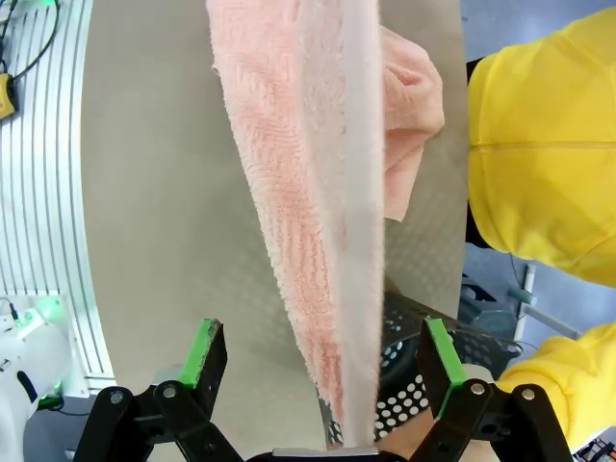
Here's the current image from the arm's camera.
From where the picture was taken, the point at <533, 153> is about 397 mm away.
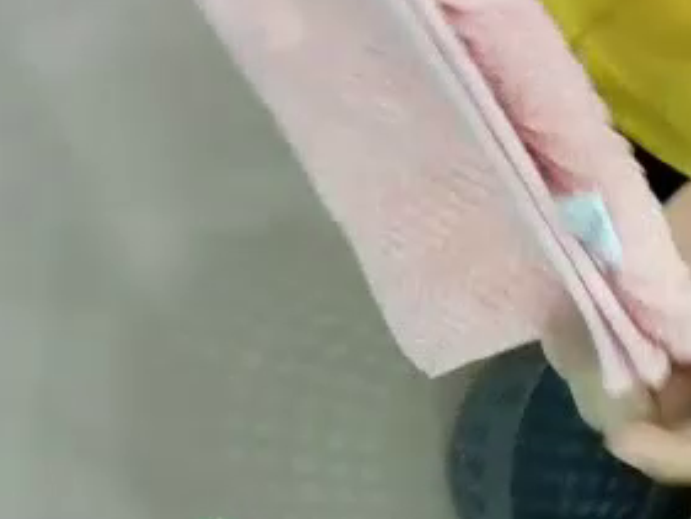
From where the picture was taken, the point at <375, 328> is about 637 mm away.
